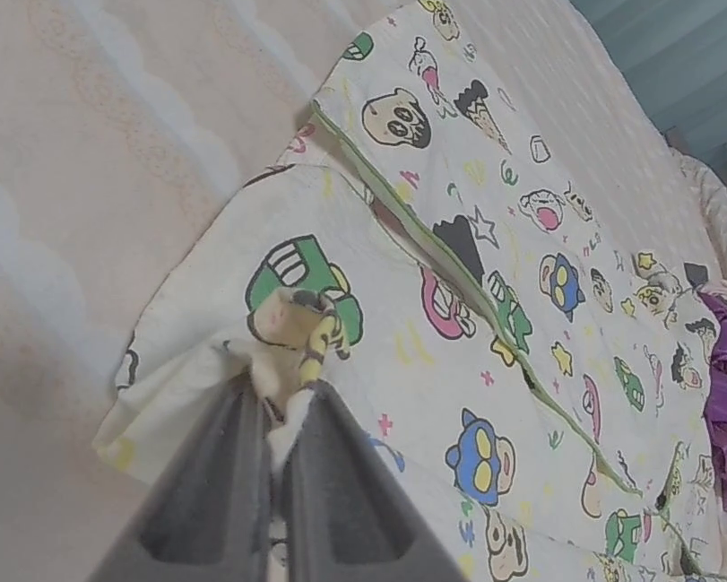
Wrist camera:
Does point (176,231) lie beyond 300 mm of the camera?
No.
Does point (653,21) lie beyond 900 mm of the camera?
Yes.
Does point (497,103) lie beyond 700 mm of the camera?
No.
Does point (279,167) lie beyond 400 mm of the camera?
No.
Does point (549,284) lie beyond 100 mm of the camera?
Yes.
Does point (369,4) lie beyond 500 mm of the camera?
No.
